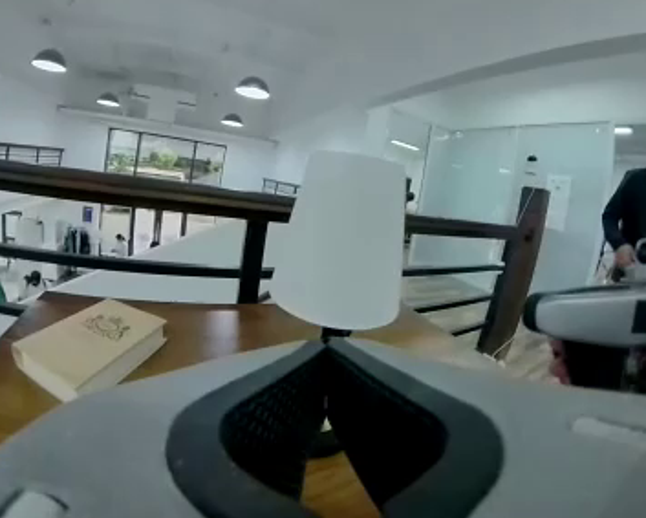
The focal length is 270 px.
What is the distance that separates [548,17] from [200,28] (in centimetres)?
473.4

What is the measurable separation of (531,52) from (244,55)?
470.4cm

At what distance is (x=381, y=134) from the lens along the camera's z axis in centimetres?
342.4

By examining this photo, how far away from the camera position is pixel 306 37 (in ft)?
11.665

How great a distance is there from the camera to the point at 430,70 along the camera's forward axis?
204.0cm

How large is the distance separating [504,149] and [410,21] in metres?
2.269

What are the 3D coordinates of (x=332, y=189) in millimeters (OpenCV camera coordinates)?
(9, -71, 277)

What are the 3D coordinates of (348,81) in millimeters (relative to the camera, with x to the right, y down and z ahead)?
(341, -2401, 3240)

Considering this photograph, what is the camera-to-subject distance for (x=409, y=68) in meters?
2.277

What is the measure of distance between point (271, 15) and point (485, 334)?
15.307 feet

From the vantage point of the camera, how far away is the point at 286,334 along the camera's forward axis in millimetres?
634

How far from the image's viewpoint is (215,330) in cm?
58.7

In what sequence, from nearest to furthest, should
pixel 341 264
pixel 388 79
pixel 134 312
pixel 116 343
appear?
pixel 341 264 < pixel 116 343 < pixel 134 312 < pixel 388 79

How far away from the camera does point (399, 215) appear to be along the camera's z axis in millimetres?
308

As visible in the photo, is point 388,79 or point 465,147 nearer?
point 388,79

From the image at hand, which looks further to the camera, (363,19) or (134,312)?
(363,19)

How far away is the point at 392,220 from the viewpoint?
298mm

